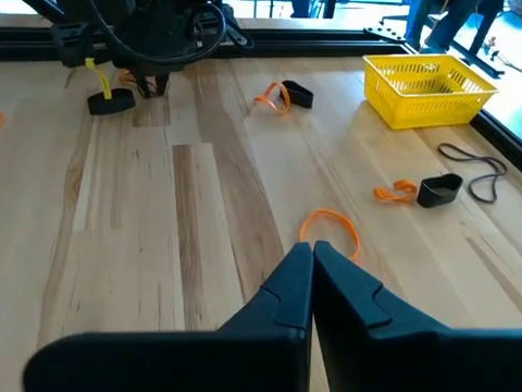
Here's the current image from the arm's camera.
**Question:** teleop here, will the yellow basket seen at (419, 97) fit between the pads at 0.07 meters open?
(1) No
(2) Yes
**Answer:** (1) No

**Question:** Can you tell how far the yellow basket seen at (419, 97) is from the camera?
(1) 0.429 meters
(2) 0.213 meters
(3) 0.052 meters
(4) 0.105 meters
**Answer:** (1) 0.429 meters

